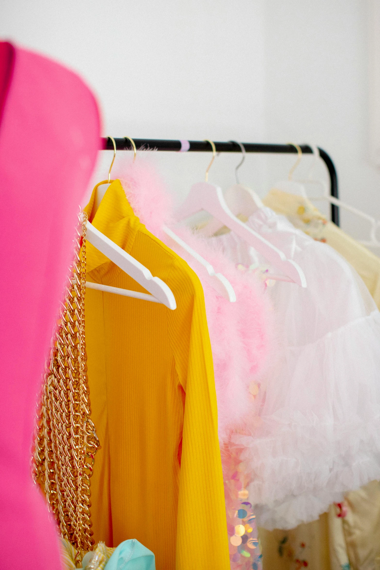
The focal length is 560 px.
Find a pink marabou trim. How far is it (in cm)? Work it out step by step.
Pixel: (222, 316)
Edge pixels: (141, 157), (250, 410)
Size in the image = √((250 − 141)² + (410 − 157)²) = 275 px
Actual size ≈ 38.4 cm
Depth = focal length × actual size / size in the image = 560 × 38.4 / 275 = 78.2 cm
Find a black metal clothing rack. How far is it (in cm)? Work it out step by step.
Pixel: (228, 148)
Edge pixels: (102, 139), (336, 174)
Size in the image = √((336 − 102)² + (174 − 139)²) = 237 px
Actual size ≈ 40.6 cm
Depth = focal length × actual size / size in the image = 560 × 40.6 / 237 = 95.9 cm
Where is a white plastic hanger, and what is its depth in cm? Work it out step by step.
Pixel: (127, 263)
Edge pixels: (110, 137), (168, 308)
Size in the image = √((168 − 110)² + (308 − 137)²) = 181 px
Actual size ≈ 21.8 cm
Depth = focal length × actual size / size in the image = 560 × 21.8 / 181 = 67.4 cm
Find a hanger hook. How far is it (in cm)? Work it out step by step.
Pixel: (113, 159)
Edge pixels: (109, 183), (113, 137)
Size in the image = √((113 − 109)² + (183 − 137)²) = 46 px
Actual size ≈ 6.9 cm
Depth = focal length × actual size / size in the image = 560 × 6.9 / 46 = 84.0 cm
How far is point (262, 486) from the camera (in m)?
0.756
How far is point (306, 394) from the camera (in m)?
0.796
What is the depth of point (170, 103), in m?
1.182
